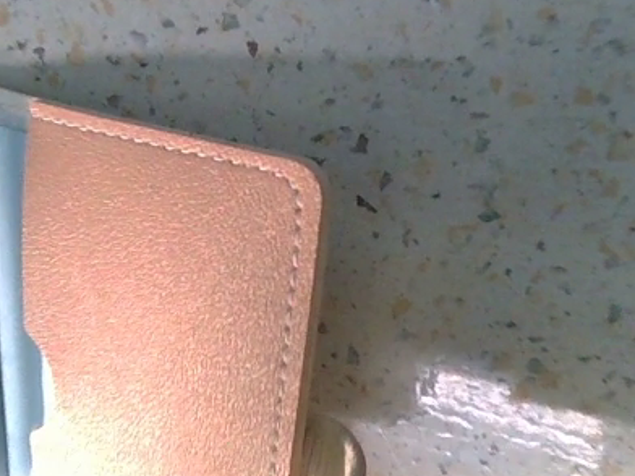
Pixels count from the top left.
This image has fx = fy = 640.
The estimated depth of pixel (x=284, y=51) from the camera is 0.108 m.
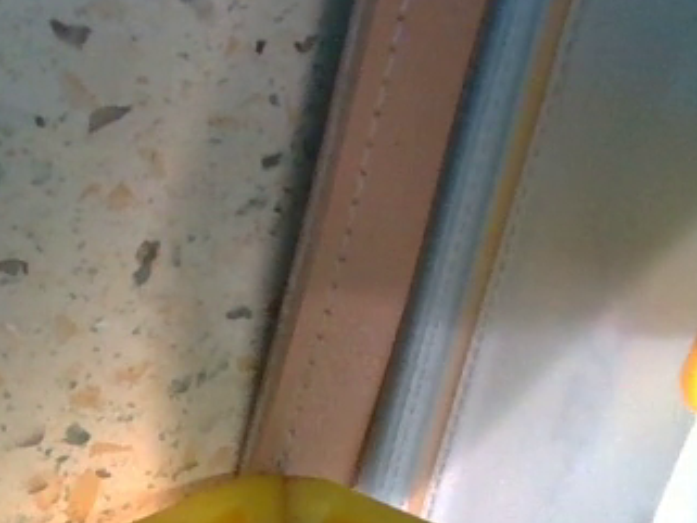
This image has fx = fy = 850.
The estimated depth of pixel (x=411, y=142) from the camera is 0.081 m.
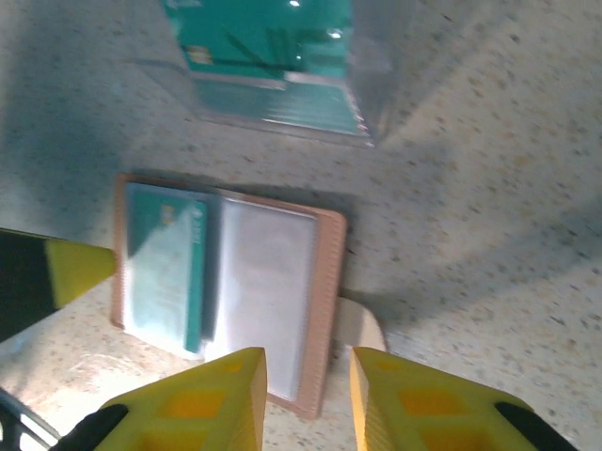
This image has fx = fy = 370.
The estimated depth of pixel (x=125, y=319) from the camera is 0.236 m.
